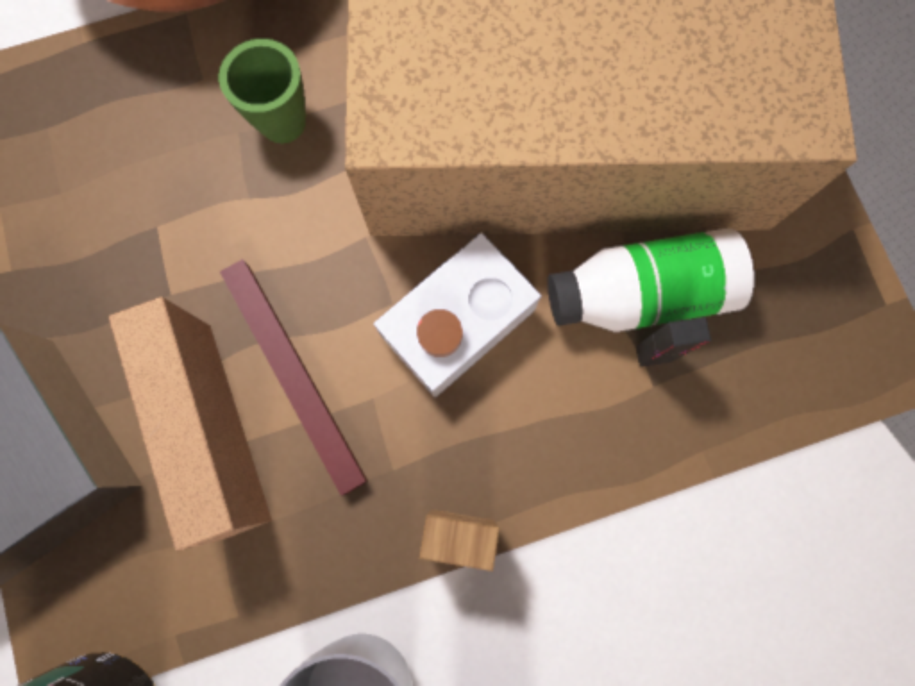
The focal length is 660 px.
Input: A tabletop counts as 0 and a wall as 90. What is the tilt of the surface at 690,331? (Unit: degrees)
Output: 0
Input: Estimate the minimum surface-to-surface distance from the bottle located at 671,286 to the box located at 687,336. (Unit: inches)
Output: 0.3
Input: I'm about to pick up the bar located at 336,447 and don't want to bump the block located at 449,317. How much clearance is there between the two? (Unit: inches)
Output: 1.9
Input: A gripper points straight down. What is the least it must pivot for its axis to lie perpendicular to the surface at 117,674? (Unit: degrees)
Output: 90
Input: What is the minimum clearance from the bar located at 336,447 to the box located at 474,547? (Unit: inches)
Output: 1.6
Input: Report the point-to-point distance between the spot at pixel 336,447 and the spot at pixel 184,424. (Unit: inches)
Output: 3.4
